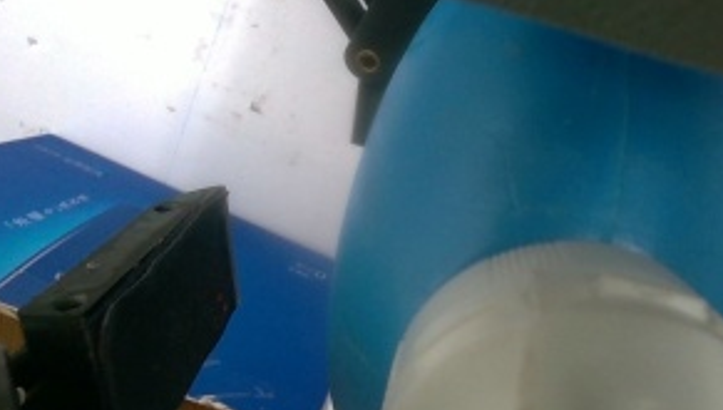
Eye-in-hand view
Question: Depth estimate for the carton at (36,222), please. Answer in inches. Use a full sentence.
Answer: The estimated depth of the carton at (36,222) from the camera is 11.5 in.

Question: Which of the bottle at (535,200) or the surface at (299,137) is the shorter distance from the camera? Use a full sentence.
Answer: Between the bottle at (535,200) and the surface at (299,137), the one more in the foreground is the bottle at (535,200).

Question: I want to know how far the surface at (187,50) is from the camera. Answer in inches. Use a full sentence.
Answer: By my estimate, the surface at (187,50) is 13.9 in from the camera.

Question: Judging from the image, how far is the carton at (36,222) from the surface at (716,212)? Answer in inches. Use a full sentence.
Answer: The 3D distance between the carton at (36,222) and the surface at (716,212) comes to 12.2 in.

Question: Tell me the distance from the viewpoint to the surface at (132,95). Answer in inches. Use a full sentence.
Answer: The camera's distance to the surface at (132,95) comes out to 14.5 in.

Question: Compute the depth of the surface at (23,219) in camera coordinates. Answer in inches. Use a full sentence.
Answer: The surface at (23,219) appears at a camera distance of 11.3 in.

Question: Say the depth of the surface at (214,98). Answer in inches. Use a full sentence.
Answer: The estimated depth of the surface at (214,98) from the camera is 14.1 in.

